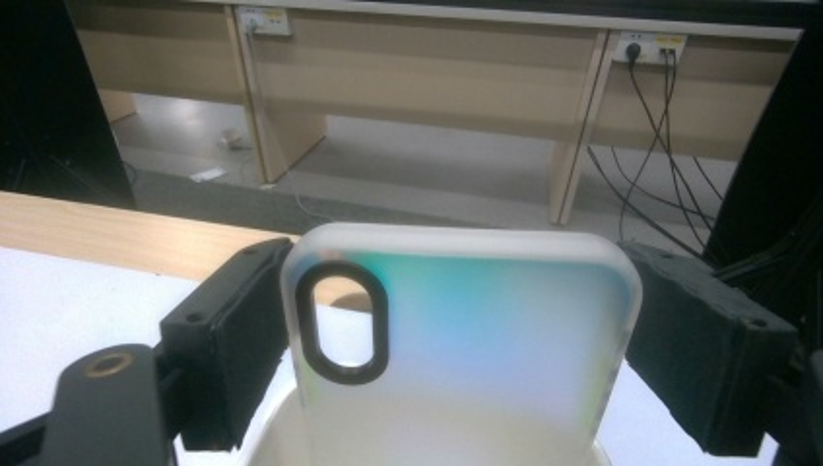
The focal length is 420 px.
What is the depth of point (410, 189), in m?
1.769
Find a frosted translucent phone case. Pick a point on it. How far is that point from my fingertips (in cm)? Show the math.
Where the fingertips would meet: pixel (444, 258), depth ≈ 11.2 cm
Frosted translucent phone case: pixel (507, 315), depth ≈ 7.7 cm
Forward = object depth - fingertip depth = 7.7 - 11.2 = -3.5 cm
Right of the fingertips ≈ 0.9 cm
Down from the fingertips ≈ 0.8 cm
Distance = sqrt(forward^2 + right^2 + down^2) = sqrt((-3.5)^2 + 0.9^2 + 0.8^2) = 3.7 cm
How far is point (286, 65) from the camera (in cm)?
147.6
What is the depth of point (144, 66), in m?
1.584
